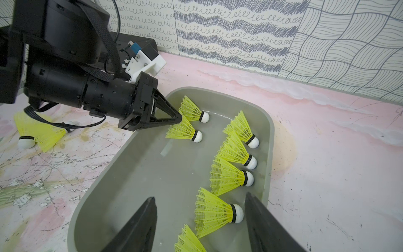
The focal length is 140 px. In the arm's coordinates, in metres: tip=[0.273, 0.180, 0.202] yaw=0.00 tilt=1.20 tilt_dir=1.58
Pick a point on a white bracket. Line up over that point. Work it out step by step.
White bracket: pixel (144, 63)
Going straight down, the gripper lands at: (201, 233)
Error right in the picture ≈ -0.103 m
Error up in the picture ≈ 0.221 m
Picture right, in the arm's axes = (cos(yaw), sin(yaw)) = (cos(0.00), sin(0.00)) = (1.000, 0.000)
Picture up, in the arm's axes = (-sin(yaw), cos(yaw)) = (0.000, 1.000)
Move = error right * picture right + error up * picture up = -0.103 * (1.000, 0.000) + 0.221 * (0.000, 1.000) = (-0.103, 0.221) m
New position = tip + move = (0.273, 0.180) + (-0.103, 0.221) = (0.170, 0.401) m
Length of the move = sqrt((-0.103)^2 + 0.221^2) = 0.244 m
Lined up before moving (within 0.02 m)? 0.244 >= 0.02, so no
